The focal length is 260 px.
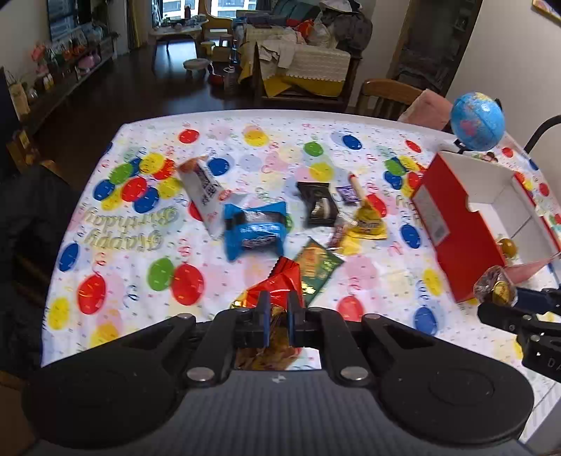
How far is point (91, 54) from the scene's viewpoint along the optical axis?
7.043 ft

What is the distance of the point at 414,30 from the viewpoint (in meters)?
3.188

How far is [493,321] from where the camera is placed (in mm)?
140

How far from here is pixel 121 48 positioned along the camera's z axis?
2.880m

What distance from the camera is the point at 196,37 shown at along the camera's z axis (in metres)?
2.403

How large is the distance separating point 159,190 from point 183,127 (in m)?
0.181

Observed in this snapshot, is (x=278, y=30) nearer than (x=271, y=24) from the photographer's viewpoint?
Yes

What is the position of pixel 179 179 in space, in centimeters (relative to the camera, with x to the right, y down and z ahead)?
(-15.2, -8.4, 38.1)

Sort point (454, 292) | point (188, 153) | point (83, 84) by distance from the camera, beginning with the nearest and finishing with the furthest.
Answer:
point (454, 292)
point (188, 153)
point (83, 84)

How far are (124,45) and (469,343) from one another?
4.958 metres

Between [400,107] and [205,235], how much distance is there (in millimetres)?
947

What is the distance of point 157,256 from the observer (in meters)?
0.300

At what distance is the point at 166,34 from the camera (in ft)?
7.265

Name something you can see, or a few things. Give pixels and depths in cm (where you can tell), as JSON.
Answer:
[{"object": "balloon-print tablecloth", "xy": [123, 253], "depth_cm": 29.5}, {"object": "red snack bag", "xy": [281, 281]}]

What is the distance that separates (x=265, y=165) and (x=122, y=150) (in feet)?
0.894

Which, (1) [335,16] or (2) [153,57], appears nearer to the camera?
(1) [335,16]

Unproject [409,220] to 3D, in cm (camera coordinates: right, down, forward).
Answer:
(21.6, -2.2, 39.3)

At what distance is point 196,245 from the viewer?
0.317 meters
